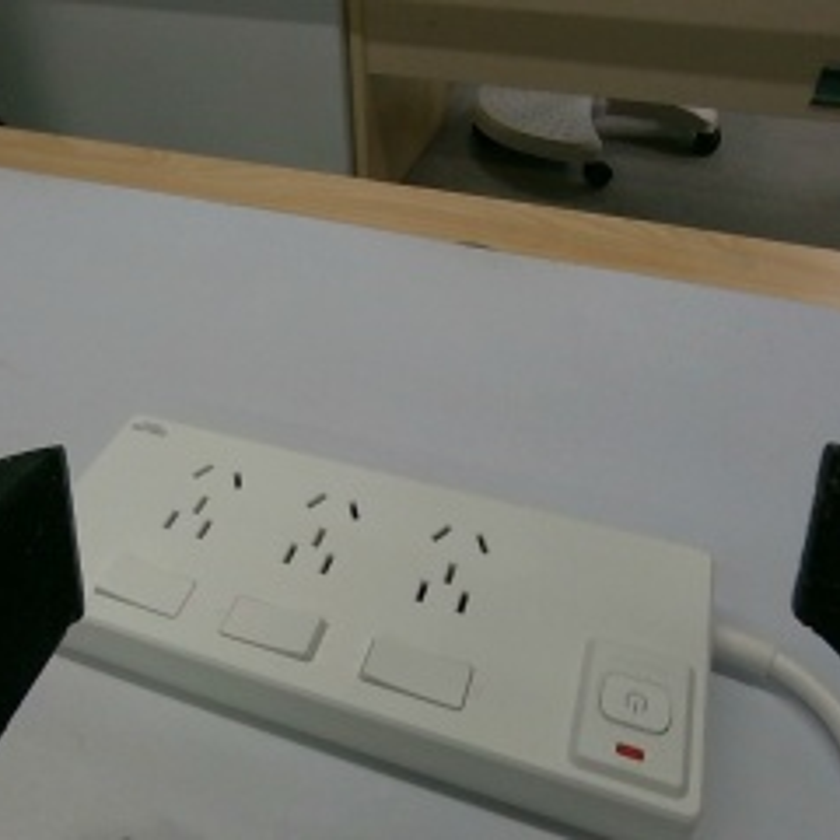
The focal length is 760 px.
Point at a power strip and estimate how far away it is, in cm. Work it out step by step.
Position in the image: (453, 631)
Opposite edges: (363, 755), (428, 486)
Apparent size = √((428 − 363)² + (755 − 486)²) = 277 px
True size ≈ 8.7 cm
Distance from the camera = focal length × true size / apparent size = 760 × 8.7 / 277 = 23.9 cm
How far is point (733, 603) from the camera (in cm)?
25.1
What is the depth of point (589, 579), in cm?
23.1
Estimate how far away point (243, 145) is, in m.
1.557
